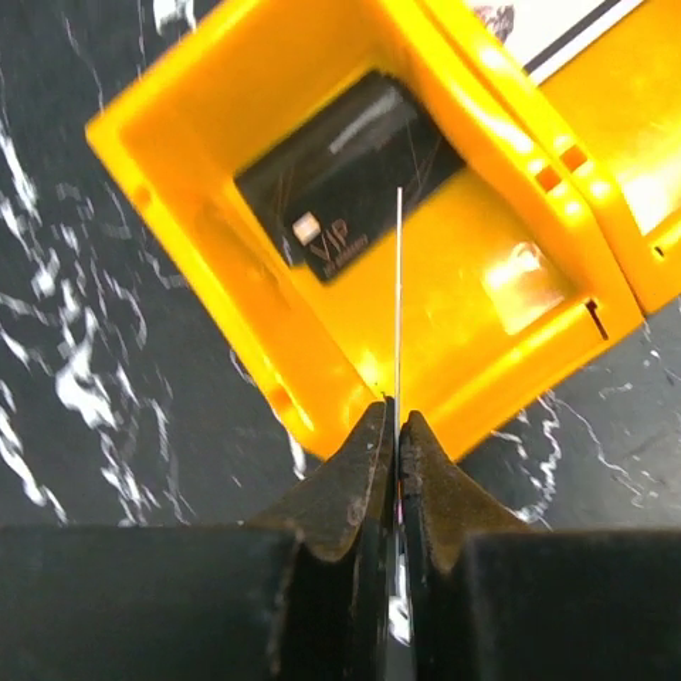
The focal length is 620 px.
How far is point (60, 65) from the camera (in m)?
0.315
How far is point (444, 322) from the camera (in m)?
0.273
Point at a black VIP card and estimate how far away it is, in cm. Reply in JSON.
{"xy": [369, 148], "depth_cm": 27.4}
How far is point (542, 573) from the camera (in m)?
0.032
